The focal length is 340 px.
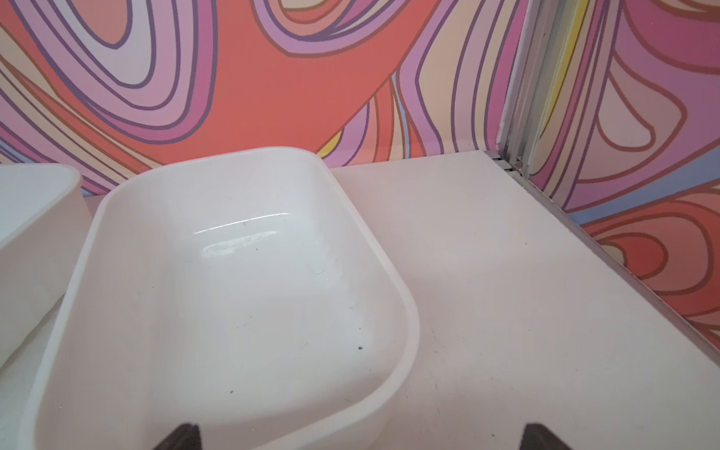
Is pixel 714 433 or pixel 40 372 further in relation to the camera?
pixel 714 433

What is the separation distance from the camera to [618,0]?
1.094 ft

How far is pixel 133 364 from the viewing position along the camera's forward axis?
19.8 centimetres

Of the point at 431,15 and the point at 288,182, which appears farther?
the point at 431,15

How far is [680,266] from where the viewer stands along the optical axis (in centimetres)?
29.4

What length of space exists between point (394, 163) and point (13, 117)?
1.374 feet

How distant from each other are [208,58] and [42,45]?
0.506 ft

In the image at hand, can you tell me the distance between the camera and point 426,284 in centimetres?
26.6

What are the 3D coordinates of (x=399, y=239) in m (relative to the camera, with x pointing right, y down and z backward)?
(0.034, 0.013, -0.310)

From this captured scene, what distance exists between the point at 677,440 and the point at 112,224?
35.6cm

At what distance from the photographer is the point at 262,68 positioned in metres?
0.39

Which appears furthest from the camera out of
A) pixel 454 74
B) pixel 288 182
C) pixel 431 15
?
pixel 454 74

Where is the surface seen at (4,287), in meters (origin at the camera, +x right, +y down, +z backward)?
(-0.219, 0.036, -0.206)

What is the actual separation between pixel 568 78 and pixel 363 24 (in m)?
0.24

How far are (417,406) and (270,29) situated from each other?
1.199ft

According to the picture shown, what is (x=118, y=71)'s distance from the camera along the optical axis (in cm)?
36.9

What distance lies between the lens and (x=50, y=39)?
13.61 inches

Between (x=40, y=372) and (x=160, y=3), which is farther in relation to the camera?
(x=160, y=3)

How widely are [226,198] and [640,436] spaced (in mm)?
324

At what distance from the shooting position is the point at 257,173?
1.011 ft

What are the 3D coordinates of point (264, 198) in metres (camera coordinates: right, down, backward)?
(-0.089, -0.022, -0.318)

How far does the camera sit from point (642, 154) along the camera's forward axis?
32.0cm

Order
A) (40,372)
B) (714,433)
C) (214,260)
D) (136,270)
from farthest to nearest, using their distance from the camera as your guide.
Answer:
1. (214,260)
2. (136,270)
3. (714,433)
4. (40,372)
